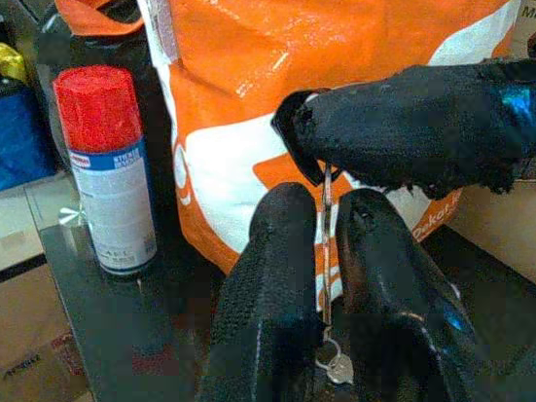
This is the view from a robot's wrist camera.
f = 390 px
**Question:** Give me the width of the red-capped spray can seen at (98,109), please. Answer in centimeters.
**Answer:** 5.7

